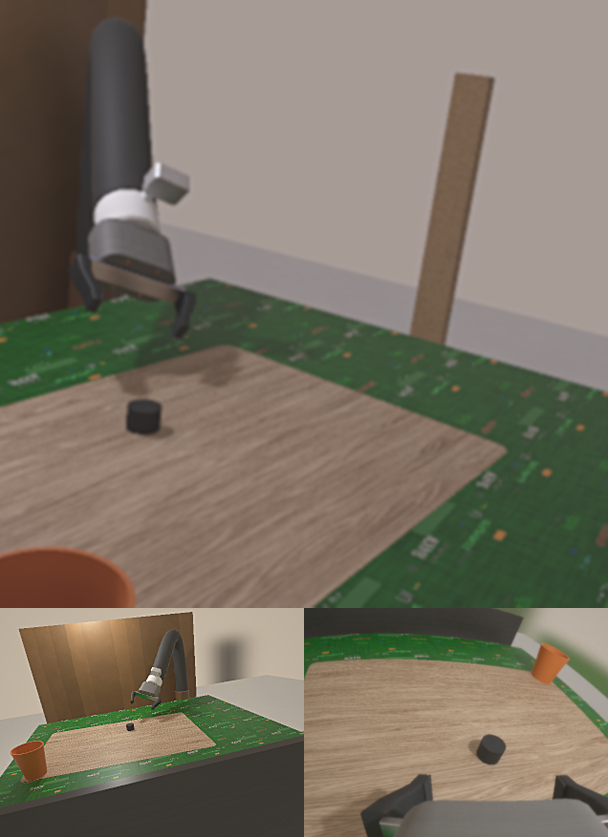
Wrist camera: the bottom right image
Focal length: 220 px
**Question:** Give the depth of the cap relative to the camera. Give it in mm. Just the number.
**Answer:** 257

